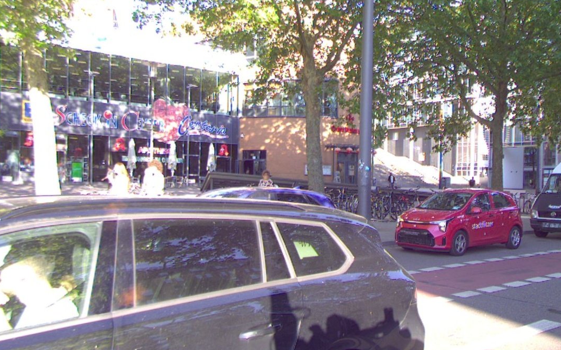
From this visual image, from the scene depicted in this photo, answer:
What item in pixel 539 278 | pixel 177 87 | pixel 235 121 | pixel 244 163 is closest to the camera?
pixel 539 278

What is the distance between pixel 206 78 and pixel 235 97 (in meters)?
4.40

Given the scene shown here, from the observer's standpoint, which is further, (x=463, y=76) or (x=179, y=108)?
(x=179, y=108)

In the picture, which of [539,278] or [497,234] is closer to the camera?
[539,278]

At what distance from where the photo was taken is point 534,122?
34.0 m

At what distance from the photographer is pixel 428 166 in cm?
7307

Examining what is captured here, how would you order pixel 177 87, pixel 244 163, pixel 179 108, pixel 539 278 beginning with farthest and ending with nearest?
1. pixel 177 87
2. pixel 244 163
3. pixel 179 108
4. pixel 539 278

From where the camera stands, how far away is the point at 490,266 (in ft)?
31.2

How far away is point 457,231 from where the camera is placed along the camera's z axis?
11.3m

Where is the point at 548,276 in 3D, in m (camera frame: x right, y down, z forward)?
(4.56, 1.66, 8.55)

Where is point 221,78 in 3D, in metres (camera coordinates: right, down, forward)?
(-2.33, -3.70, 21.15)

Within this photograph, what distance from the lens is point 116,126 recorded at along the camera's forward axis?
41.1 meters

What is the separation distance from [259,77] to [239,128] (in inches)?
796

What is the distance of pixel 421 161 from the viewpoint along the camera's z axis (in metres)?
77.8

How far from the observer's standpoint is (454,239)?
11138 millimetres

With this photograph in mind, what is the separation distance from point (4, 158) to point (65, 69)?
12106 mm

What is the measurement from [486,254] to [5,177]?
34668 millimetres

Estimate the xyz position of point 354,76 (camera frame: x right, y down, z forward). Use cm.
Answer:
(265, -336, 1838)

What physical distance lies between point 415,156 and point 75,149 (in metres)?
53.1

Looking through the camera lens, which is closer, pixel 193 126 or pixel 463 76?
pixel 463 76

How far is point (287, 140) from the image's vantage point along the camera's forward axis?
45198 mm

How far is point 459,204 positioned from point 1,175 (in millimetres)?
33903

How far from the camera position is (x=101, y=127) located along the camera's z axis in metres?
40.5
